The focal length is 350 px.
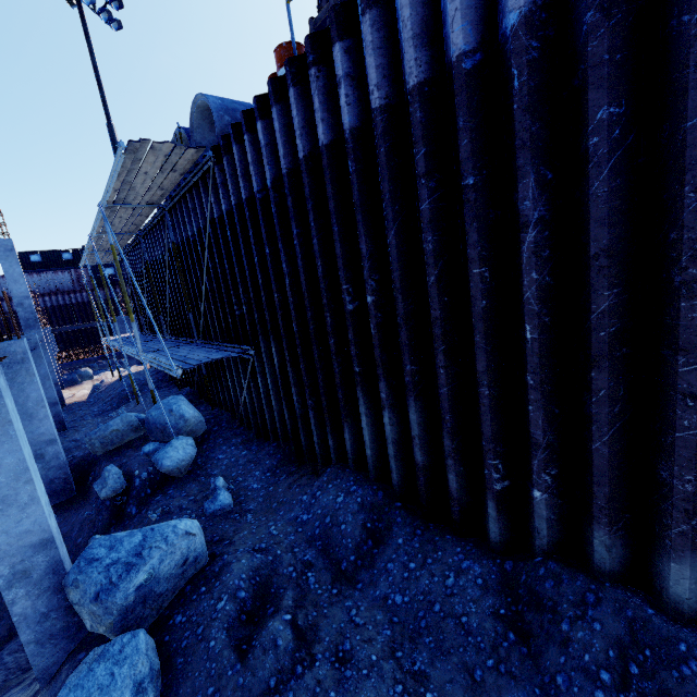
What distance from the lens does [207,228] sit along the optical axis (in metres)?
7.92

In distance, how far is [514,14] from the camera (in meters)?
2.60

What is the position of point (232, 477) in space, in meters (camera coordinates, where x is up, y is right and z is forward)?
(-2.76, -2.48, 7.46)

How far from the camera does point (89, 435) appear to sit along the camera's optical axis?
29.5 feet

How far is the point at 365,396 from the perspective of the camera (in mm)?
5137

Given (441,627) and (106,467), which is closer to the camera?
(441,627)

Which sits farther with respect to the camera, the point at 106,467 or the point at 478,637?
the point at 106,467

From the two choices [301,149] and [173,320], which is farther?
[173,320]

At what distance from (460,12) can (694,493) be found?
4.12m

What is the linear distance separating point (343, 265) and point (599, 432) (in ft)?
11.1

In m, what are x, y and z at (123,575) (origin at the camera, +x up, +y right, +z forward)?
(-2.76, -2.73, 4.23)

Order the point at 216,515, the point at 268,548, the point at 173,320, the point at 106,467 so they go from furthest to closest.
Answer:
the point at 173,320 > the point at 106,467 > the point at 216,515 > the point at 268,548

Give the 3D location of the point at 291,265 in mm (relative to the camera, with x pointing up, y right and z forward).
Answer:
(1404, -964, 5875)

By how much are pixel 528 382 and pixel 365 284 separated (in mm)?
2261

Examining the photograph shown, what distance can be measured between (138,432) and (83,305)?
3487 cm

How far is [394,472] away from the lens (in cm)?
497

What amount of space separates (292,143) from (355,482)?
5.23 meters

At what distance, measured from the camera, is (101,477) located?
7.69 m

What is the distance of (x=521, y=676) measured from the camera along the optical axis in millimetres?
2965

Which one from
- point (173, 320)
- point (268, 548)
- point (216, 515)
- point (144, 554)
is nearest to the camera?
point (144, 554)

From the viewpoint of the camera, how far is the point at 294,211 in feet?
17.6

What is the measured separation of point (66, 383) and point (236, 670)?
23.2 meters

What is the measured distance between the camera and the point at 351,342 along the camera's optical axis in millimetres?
5027
